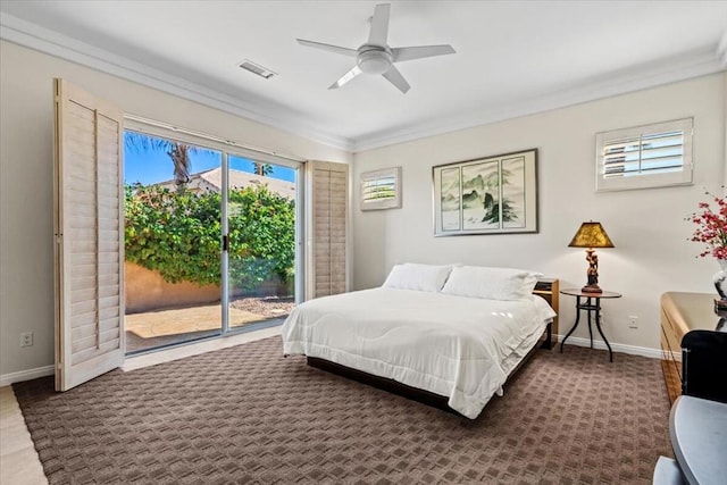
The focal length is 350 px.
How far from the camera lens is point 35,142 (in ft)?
9.27

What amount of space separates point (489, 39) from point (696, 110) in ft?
6.92

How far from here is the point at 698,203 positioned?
316cm

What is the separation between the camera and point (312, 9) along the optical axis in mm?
2484

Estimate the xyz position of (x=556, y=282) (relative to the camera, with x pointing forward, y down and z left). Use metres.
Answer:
(3.76, 0.43, -2.10)

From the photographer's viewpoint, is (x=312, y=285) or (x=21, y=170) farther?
(x=312, y=285)

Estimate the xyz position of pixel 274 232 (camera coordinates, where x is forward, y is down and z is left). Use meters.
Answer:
(4.82, -0.14, 1.25)

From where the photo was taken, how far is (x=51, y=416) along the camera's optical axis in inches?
87.7

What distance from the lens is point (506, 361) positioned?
250cm

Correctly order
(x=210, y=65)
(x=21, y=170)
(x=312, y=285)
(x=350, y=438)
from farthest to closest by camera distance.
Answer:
(x=312, y=285) > (x=210, y=65) > (x=21, y=170) > (x=350, y=438)

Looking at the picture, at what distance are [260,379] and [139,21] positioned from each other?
297 cm

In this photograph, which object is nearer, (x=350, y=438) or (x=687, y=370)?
(x=687, y=370)

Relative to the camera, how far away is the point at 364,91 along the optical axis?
3.84 meters

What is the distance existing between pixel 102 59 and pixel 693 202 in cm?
552

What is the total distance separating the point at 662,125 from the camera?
3.29 m

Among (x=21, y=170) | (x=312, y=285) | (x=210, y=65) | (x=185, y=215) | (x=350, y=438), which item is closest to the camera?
(x=350, y=438)

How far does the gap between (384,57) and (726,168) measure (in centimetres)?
314

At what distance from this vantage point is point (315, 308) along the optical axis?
3070 millimetres

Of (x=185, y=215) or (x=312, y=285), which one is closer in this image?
(x=185, y=215)

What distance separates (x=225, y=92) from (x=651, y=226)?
4665 mm

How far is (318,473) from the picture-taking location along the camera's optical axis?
1.71 meters

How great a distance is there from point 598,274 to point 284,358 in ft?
10.9

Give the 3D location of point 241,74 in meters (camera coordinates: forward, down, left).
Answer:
(3.49, -1.70, 1.24)
